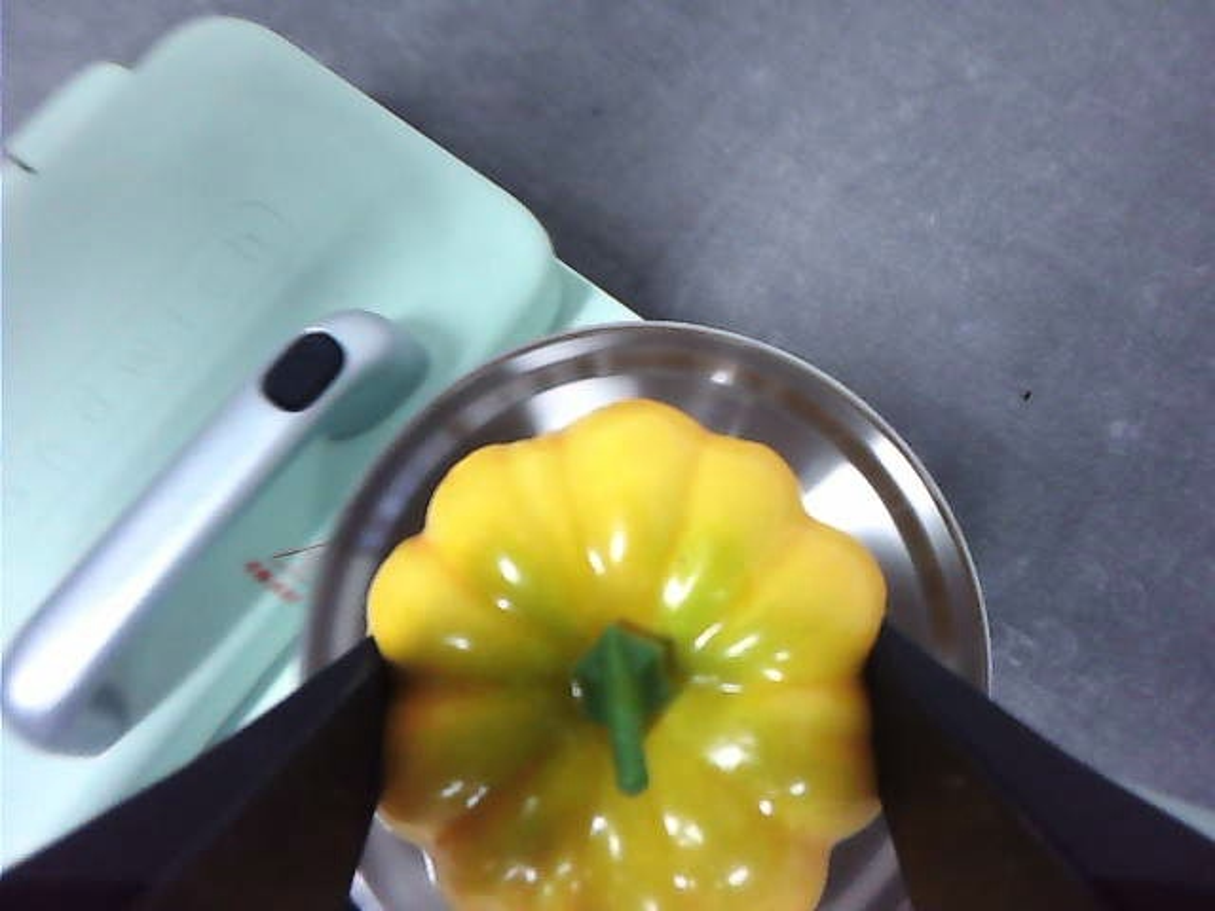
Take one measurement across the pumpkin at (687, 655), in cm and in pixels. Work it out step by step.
Actual size ≈ 6.0 cm
Opposite edges: (384, 655), (866, 655)
Size in the image = 866 − 384 = 482 px
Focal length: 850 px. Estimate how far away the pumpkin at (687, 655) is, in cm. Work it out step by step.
Depth = focal length × actual size / size in the image = 850 × 6.0 / 482 = 10.6 cm
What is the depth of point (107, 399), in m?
0.260
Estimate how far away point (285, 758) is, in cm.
8.4
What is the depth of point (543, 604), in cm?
10.6
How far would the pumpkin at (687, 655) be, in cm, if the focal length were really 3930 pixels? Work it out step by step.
Depth = focal length × actual size / size in the image = 3930 × 6.0 / 482 = 48.9 cm
